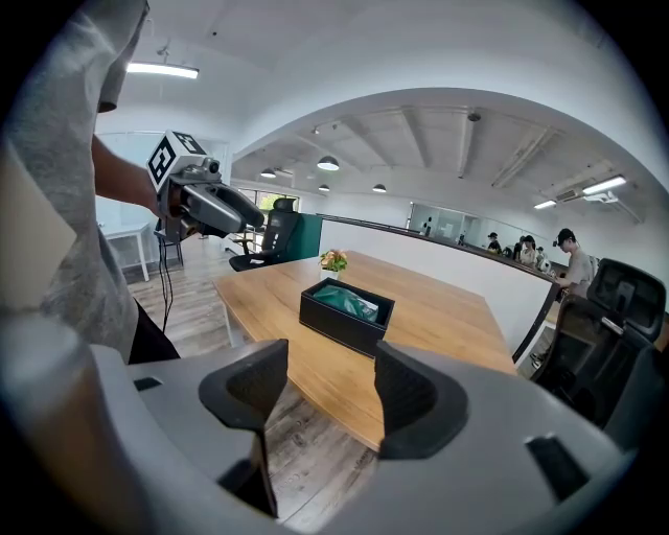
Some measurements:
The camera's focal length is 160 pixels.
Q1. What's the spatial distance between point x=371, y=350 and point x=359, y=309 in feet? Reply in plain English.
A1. Roughly 0.3 ft in a straight line.

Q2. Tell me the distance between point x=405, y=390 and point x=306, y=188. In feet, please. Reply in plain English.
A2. About 23.7 ft, straight-line.

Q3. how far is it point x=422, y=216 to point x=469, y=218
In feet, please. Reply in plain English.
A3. I get 5.8 ft.

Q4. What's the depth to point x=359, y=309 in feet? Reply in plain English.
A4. Estimated at 1.2 ft.

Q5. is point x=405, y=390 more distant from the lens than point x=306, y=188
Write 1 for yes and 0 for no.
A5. 0

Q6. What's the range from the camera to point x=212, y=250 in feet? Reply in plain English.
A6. The camera is 10.3 ft from point x=212, y=250.

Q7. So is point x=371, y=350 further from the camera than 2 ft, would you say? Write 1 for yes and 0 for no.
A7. 0

